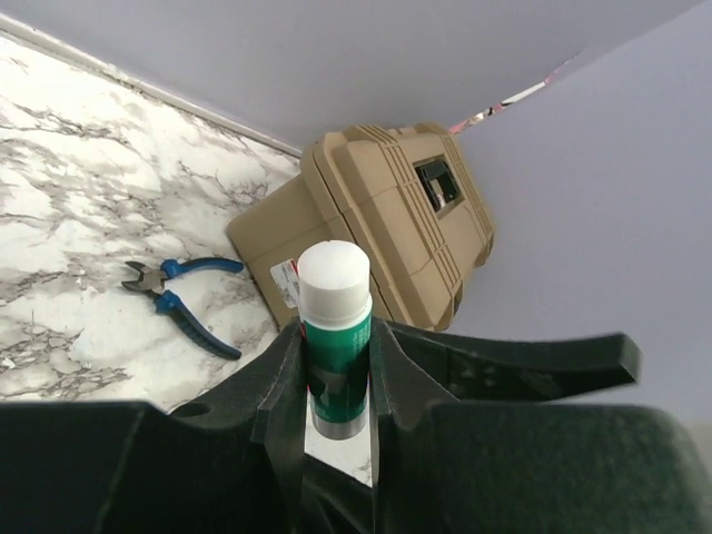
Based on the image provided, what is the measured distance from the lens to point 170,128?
0.533 m

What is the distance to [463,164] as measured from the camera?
29.78 inches

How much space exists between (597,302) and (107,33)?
0.775 m

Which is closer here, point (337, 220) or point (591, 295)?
point (337, 220)

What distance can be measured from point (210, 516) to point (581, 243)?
2.599ft

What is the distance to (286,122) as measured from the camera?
27.27 inches

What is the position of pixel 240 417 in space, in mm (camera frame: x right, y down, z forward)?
(-18, 22, 67)

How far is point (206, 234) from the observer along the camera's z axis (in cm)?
52.2

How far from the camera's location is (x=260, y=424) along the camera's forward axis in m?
0.066

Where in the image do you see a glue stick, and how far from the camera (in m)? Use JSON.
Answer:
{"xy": [335, 279], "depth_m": 0.104}

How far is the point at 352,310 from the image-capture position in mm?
110

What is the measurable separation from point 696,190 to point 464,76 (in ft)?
1.294

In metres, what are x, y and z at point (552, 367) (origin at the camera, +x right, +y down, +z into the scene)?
(0.076, 0.038, 0.172)

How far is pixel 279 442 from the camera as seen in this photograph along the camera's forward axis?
7.9 cm

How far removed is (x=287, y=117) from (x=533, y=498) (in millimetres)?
713

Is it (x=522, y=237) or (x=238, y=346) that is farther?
(x=522, y=237)

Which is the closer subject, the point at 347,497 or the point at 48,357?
the point at 347,497

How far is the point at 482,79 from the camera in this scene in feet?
2.375
